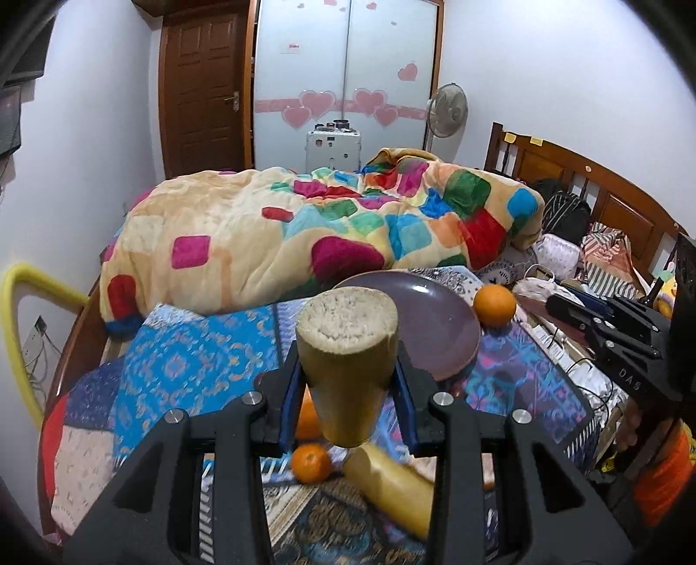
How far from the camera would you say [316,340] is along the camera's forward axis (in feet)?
0.27

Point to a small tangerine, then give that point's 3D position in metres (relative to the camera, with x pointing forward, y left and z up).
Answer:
(311,463), at (0.165, 0.028, -0.137)

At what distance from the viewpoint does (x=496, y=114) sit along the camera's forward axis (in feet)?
4.34

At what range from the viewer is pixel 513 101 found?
1147 mm

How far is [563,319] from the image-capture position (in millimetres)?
152

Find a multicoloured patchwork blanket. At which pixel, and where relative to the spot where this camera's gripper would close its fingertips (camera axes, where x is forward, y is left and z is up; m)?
[304, 234], offset (0.386, 0.087, 0.124)

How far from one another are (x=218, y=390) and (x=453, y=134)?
2.13 m

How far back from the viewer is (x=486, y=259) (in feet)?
2.12

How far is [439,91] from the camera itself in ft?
4.53

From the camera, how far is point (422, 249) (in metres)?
0.61

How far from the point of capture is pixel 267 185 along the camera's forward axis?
2.718 ft

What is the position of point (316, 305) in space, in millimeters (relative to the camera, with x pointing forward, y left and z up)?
(96, 12, -9)

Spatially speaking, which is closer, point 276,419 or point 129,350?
point 276,419

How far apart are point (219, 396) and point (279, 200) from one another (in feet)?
2.06

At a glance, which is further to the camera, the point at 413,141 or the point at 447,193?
the point at 413,141

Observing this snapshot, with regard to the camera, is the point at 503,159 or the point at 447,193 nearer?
the point at 447,193

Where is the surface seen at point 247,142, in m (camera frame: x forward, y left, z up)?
(1.675, 0.744, 1.013)

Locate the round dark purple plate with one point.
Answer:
[440,321]

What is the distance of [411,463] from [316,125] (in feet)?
6.29

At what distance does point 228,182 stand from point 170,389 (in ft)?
2.57
